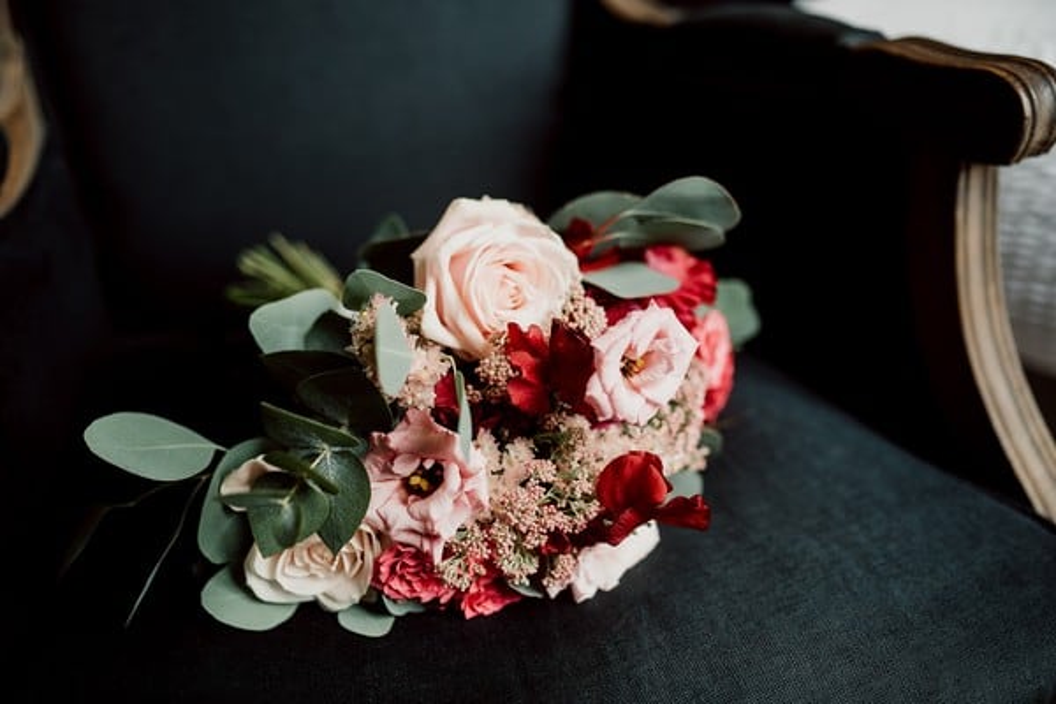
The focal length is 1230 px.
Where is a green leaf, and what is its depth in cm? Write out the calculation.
Location: (150, 446)
Edges: (85, 432), (212, 460)
Size in pixels = sqrt((212 - 85)**2 + (460 - 432)**2) = 130 px
Physical size ~ 6.1 cm
Distance from the camera = focal length * physical size / size in pixels = 1230 * 6.1 / 130 = 57.7 cm
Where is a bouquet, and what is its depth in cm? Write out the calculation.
Location: (465, 409)
Edges: (148, 583), (745, 287)
Size in pixels = sqrt((745 - 148)**2 + (583 - 287)**2) = 666 px
Physical size ~ 31.8 cm
Distance from the camera = focal length * physical size / size in pixels = 1230 * 31.8 / 666 = 58.7 cm
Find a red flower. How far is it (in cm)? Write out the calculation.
Location: (643, 497)
Edges: (597, 484), (710, 516)
Size in pixels = sqrt((710 - 597)**2 + (516 - 484)**2) = 117 px
Physical size ~ 5.4 cm
Distance from the camera = focal length * physical size / size in pixels = 1230 * 5.4 / 117 = 56.8 cm
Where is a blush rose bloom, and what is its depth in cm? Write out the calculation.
Location: (490, 273)
Edges: (423, 310), (560, 238)
Size in pixels = sqrt((560 - 423)**2 + (310 - 238)**2) = 155 px
Physical size ~ 7.3 cm
Distance from the camera = focal length * physical size / size in pixels = 1230 * 7.3 / 155 = 57.9 cm
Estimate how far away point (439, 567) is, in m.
0.58
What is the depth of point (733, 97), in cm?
81.3
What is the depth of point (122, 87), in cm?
82.9
